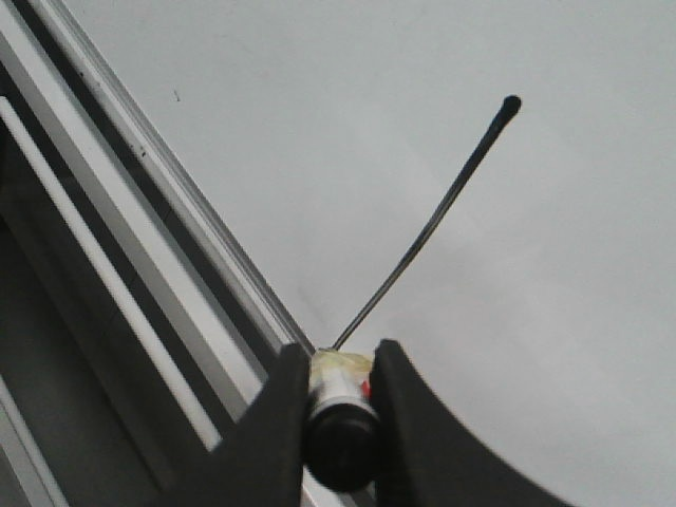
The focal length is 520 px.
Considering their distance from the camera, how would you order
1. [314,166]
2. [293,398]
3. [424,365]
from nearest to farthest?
[293,398]
[424,365]
[314,166]

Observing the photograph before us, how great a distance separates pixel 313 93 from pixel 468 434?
0.741 ft

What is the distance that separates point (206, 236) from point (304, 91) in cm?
9.3

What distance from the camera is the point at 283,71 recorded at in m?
0.278

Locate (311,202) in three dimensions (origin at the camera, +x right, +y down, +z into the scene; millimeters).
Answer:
(-15, -20, 254)

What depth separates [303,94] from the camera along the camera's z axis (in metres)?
0.273

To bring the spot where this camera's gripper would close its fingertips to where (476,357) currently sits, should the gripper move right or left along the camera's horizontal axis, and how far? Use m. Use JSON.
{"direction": "right", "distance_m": 0.058}

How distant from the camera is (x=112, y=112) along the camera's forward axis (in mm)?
272

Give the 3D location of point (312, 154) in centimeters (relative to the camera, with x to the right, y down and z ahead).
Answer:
(-1.5, -4.5, 26.3)

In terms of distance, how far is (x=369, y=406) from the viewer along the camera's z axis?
9.4cm

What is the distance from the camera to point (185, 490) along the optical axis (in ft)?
0.209

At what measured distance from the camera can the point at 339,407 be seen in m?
0.093

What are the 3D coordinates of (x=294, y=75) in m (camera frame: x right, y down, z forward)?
(-0.026, -0.089, 0.277)

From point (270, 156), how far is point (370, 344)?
0.350 feet

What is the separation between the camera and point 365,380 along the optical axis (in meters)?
0.107

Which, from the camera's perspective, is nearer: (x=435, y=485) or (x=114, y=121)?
(x=435, y=485)

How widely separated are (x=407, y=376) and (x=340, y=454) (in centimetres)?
1.8

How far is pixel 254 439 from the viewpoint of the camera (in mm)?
76

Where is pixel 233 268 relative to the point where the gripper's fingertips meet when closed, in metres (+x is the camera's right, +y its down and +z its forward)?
(-0.051, -0.020, 0.124)

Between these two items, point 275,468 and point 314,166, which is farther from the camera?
point 314,166

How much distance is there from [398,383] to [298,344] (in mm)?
28

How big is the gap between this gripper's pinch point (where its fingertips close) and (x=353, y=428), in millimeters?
26

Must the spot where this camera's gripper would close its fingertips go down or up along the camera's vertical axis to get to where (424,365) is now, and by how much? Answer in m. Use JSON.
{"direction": "down", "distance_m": 0.022}

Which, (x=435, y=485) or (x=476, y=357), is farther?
(x=476, y=357)

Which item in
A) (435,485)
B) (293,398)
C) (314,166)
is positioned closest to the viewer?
(435,485)

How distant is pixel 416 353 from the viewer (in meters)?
0.227
